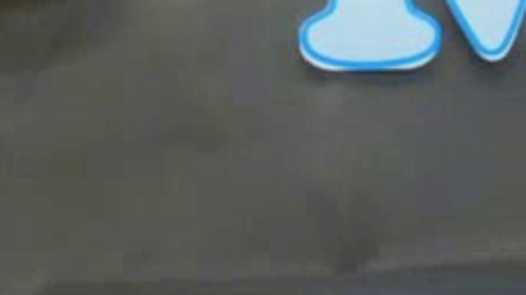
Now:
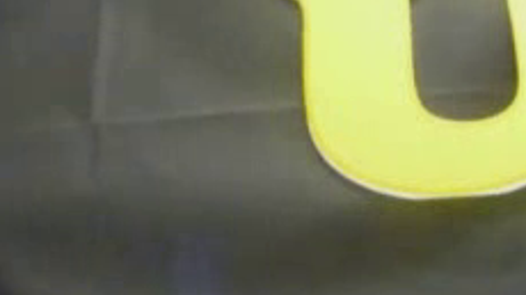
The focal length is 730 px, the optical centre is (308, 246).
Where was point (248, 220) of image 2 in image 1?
out of view
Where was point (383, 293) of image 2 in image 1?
out of view
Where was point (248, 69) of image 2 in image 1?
out of view
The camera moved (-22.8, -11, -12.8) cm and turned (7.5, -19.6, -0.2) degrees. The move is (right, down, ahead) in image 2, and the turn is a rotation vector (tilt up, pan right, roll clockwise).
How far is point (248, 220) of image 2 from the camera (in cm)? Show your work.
Match in image 1: out of view, so can't triangulate
Estimated depth ≈ 77.3 cm
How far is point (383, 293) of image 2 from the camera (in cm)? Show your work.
Match in image 1: out of view, so can't triangulate
Estimated depth ≈ 74.6 cm
